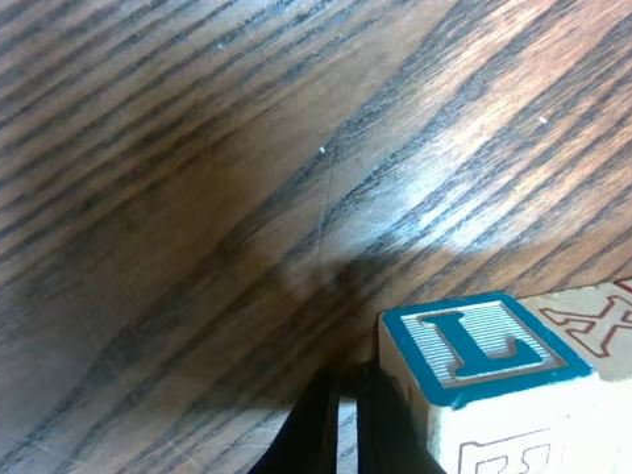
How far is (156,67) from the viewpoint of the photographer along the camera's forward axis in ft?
0.223

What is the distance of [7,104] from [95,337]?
42mm

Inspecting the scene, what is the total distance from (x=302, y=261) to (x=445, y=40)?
0.157ft

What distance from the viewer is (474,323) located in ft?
0.279

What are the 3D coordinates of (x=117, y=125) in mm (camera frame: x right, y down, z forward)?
(-32, -18, 70)

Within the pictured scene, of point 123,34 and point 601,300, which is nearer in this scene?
point 123,34

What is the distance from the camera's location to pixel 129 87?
0.224ft

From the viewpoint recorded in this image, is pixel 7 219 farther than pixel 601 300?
No

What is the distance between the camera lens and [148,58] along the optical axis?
6.7 cm

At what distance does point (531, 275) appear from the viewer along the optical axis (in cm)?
9.4

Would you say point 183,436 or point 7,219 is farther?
point 183,436

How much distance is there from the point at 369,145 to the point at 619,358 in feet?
0.207

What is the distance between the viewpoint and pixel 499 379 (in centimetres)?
7.1

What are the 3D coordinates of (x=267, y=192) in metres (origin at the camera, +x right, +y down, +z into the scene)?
(-0.009, -0.008, 0.078)

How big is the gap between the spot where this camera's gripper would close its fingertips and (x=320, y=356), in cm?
0.9

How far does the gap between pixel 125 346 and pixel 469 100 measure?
0.080 m

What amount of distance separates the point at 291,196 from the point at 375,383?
0.129 feet

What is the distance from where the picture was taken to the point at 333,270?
0.281 feet

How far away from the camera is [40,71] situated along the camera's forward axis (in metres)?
0.066

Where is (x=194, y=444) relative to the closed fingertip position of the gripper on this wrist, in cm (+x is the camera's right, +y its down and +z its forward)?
(-3.1, 1.2, 0.0)

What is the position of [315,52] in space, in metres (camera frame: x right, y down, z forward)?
(0.000, -0.031, 0.071)

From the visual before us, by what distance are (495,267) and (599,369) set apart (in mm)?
27

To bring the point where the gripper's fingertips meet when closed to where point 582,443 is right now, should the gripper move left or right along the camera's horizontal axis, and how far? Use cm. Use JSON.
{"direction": "right", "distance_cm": 4.4}

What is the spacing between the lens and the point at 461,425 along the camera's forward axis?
0.068 m
